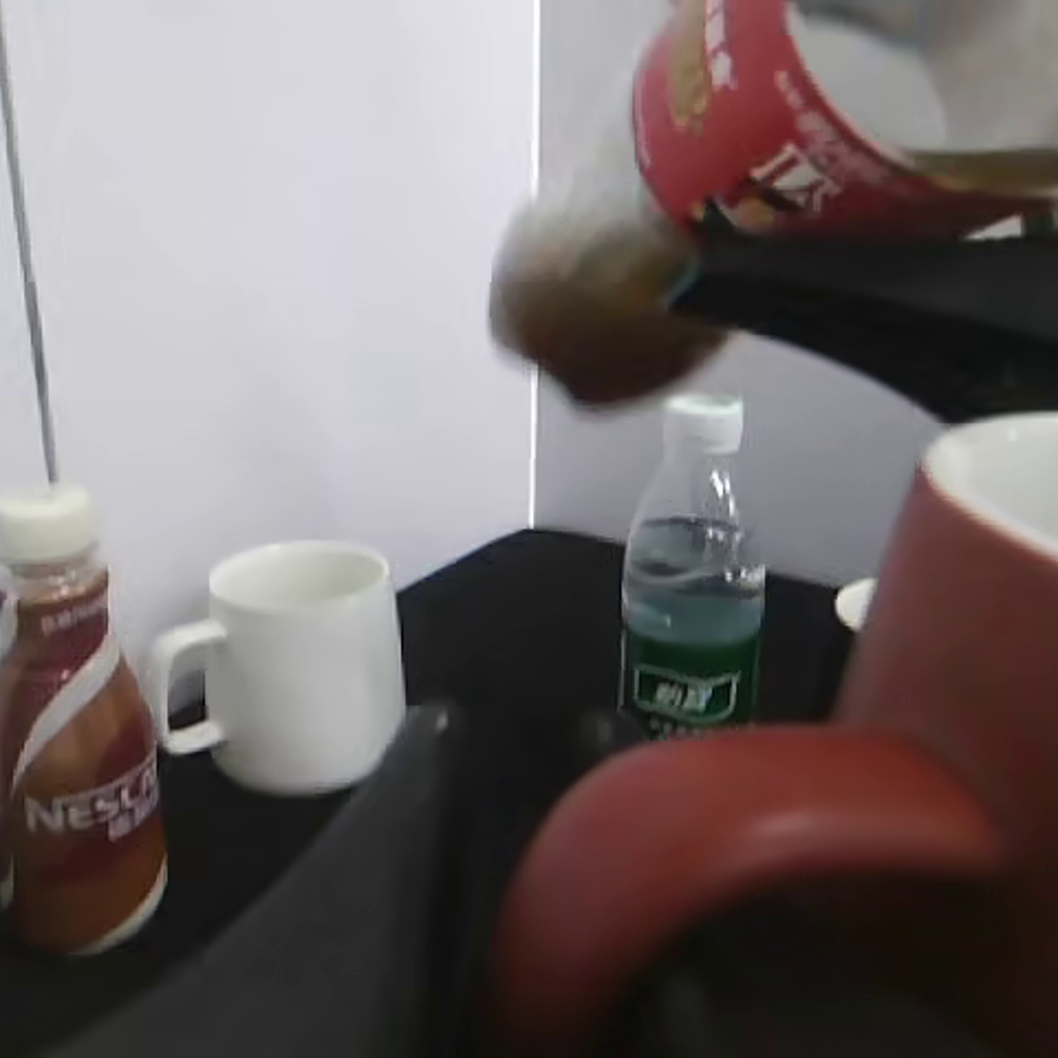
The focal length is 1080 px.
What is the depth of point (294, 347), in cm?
58.7
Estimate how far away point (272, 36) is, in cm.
54.1
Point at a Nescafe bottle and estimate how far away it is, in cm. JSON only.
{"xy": [69, 730], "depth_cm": 36.4}
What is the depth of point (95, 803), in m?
0.370
